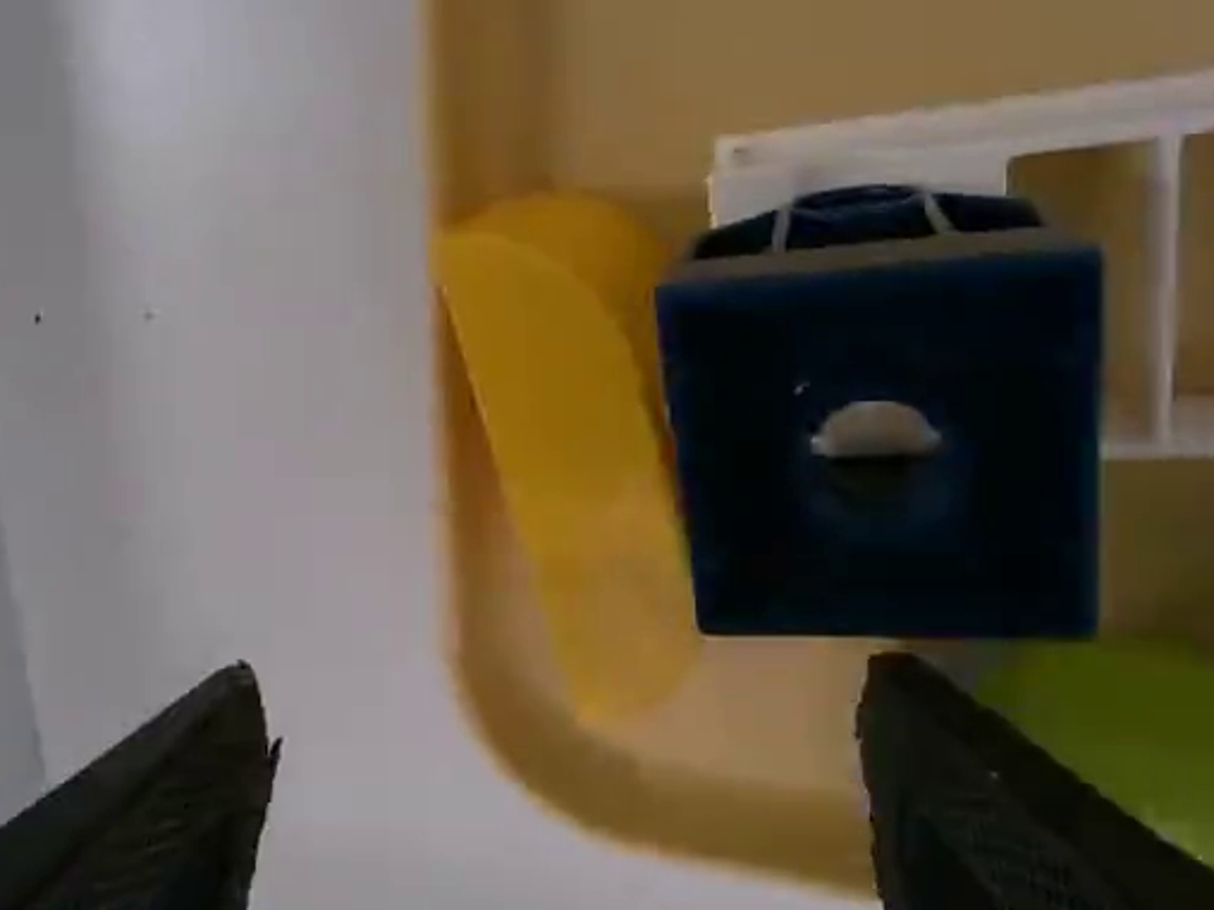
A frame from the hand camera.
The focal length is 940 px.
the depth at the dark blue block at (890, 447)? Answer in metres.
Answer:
0.097
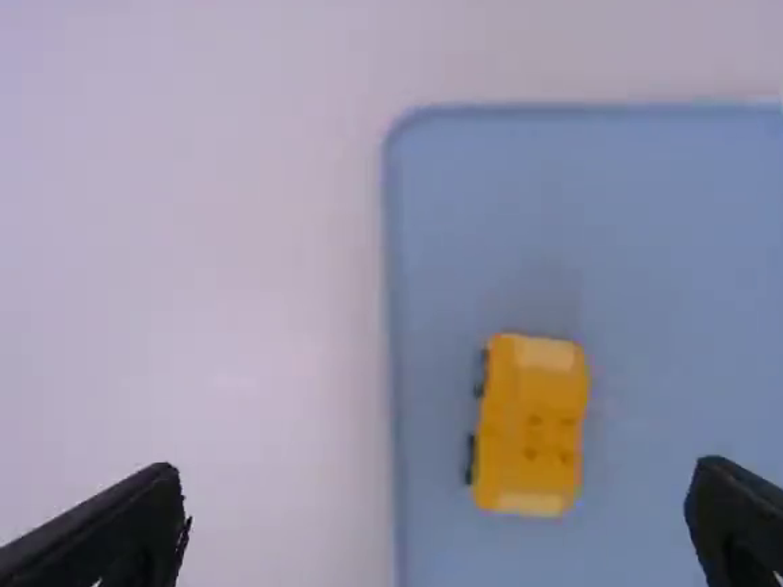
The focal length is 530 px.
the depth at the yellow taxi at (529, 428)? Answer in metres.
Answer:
0.264
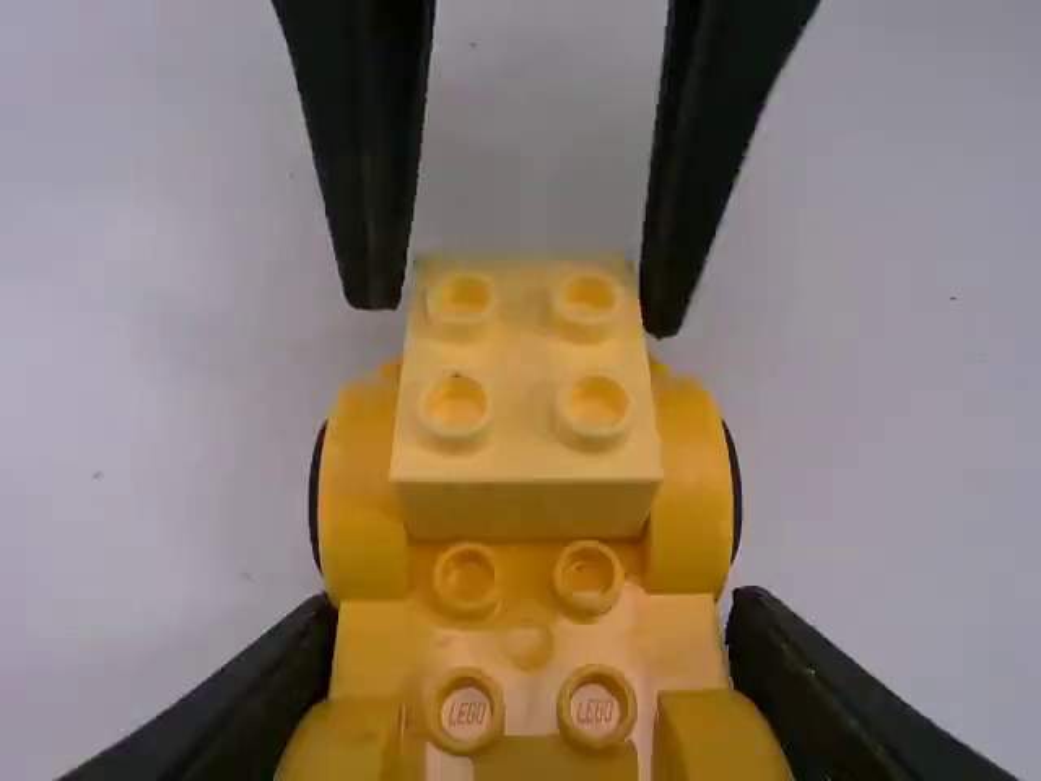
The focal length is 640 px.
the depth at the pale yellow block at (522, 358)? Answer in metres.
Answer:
0.084
